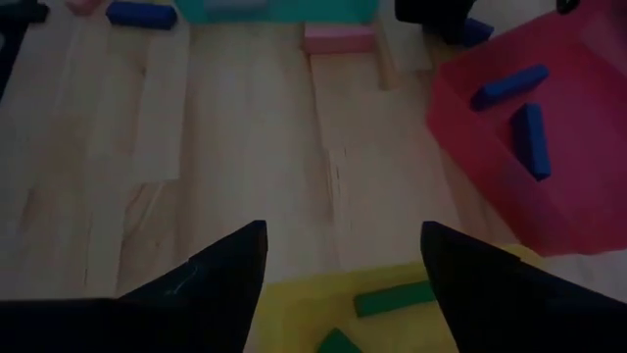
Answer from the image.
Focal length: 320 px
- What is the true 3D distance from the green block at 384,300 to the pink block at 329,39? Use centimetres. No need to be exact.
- From the green block at 384,300 to the pink block at 329,39 it is 27 cm.
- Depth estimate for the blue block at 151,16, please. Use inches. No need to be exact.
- The camera sees the blue block at 151,16 at a depth of 15 in.
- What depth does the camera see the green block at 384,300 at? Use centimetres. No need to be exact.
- From the lens, the green block at 384,300 is about 23 cm away.
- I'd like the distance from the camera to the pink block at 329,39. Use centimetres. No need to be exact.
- The pink block at 329,39 is at a depth of 35 cm.
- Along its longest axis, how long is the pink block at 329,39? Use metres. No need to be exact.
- In real life, the pink block at 329,39 is about 0.08 m long.
